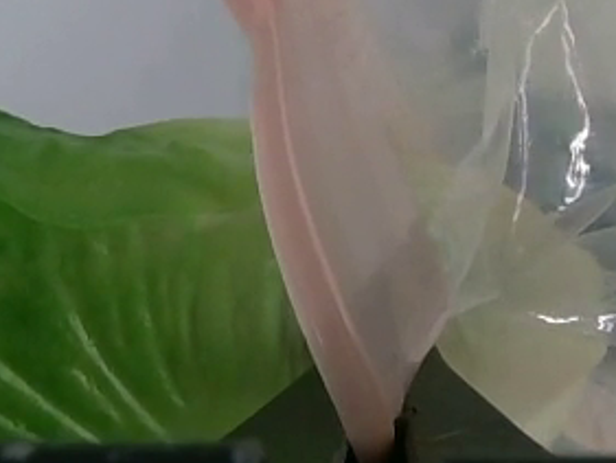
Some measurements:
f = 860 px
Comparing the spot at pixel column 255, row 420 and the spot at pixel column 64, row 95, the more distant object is the spot at pixel column 64, row 95.
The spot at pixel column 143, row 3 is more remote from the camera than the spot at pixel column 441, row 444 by 23 inches.
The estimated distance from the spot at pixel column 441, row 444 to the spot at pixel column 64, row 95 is 26 inches.
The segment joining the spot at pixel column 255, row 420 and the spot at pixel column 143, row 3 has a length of 25 inches.
